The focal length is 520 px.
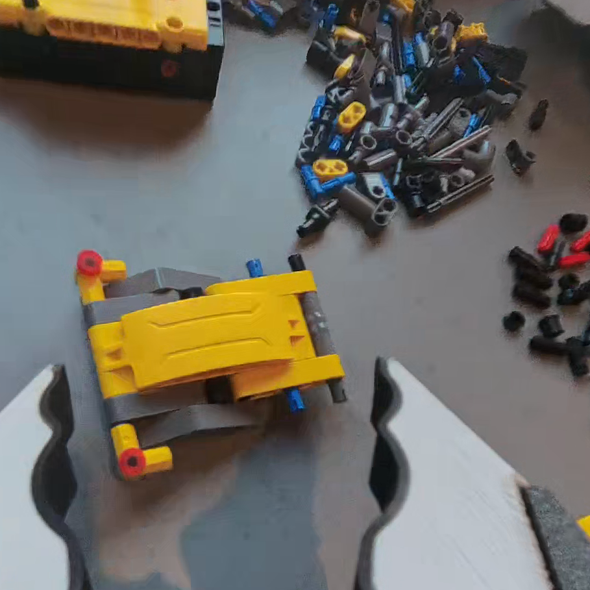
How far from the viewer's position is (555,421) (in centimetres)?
21.5

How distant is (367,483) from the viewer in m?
0.177

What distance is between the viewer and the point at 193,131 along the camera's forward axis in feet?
0.760

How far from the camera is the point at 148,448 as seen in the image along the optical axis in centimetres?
15.1

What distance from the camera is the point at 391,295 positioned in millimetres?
221

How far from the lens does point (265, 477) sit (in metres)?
0.166

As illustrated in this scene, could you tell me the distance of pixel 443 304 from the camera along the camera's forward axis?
227 millimetres

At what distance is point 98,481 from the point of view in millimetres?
148
